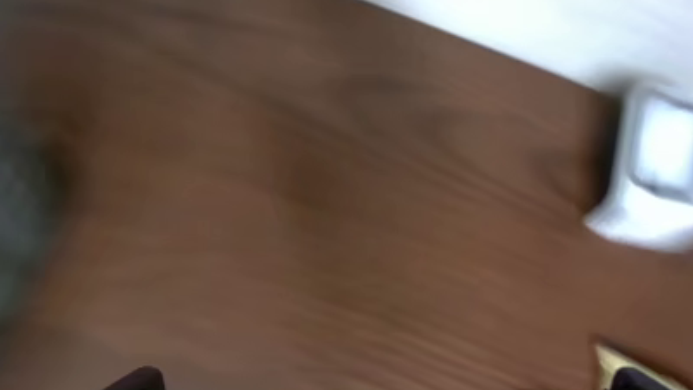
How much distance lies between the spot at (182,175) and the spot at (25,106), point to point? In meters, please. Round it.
0.13 m
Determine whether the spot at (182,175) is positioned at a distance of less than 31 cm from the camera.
No
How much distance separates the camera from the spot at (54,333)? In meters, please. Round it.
0.40 m
